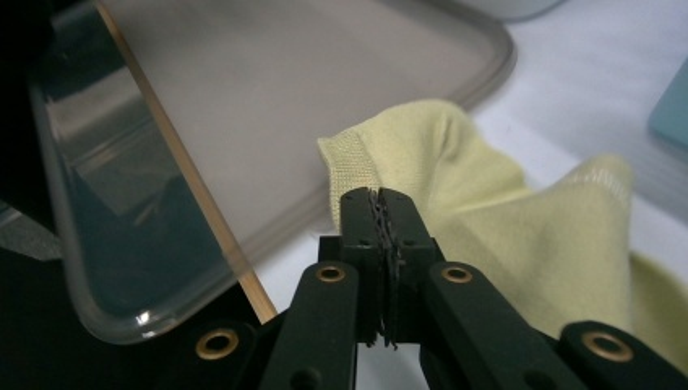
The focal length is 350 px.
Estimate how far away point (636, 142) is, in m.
0.14
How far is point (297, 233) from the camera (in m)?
0.15
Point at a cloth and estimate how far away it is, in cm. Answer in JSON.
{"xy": [542, 239], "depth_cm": 8.8}
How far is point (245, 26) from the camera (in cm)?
23.9
